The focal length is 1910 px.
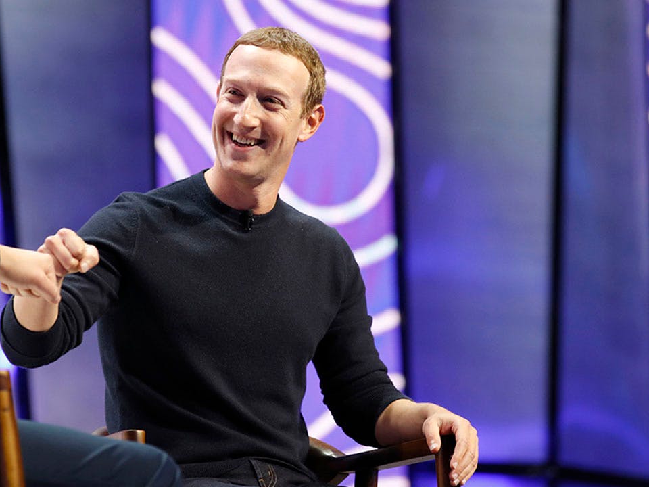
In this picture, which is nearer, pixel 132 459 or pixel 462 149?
pixel 132 459

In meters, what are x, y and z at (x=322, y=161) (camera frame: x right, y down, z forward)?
(-0.01, -0.35, 8.13)

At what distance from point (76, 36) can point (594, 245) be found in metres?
2.20

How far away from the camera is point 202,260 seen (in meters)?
4.36

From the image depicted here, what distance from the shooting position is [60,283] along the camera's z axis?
3629 millimetres

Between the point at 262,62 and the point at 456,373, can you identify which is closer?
the point at 262,62

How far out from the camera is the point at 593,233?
25.1 ft

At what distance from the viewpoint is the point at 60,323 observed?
3.82m

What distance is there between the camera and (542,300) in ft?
26.5

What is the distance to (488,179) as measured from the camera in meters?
8.11

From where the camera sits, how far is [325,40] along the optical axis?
8.18m

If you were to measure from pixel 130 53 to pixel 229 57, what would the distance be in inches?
118

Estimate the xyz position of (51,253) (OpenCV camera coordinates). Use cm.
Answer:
(-50, 2, 348)

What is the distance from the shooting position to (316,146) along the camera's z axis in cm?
812

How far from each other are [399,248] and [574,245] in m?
0.83

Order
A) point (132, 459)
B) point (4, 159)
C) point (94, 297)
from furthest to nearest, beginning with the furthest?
point (4, 159) > point (94, 297) > point (132, 459)

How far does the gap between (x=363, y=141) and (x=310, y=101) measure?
3347mm

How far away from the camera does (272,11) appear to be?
814 cm

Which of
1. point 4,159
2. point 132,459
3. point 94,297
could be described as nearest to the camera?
point 132,459

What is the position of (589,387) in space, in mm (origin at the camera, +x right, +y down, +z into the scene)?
(1061, 579, 7695)

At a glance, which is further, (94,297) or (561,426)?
(561,426)

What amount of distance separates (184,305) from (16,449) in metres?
1.48

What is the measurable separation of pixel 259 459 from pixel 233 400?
142mm
